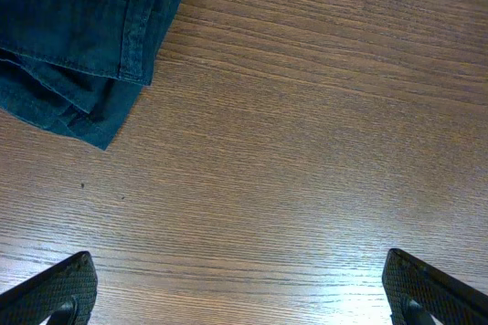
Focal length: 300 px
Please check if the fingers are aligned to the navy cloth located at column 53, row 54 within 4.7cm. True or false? false
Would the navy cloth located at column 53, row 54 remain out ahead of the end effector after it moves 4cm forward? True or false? true
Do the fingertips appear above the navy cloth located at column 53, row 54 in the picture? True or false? false
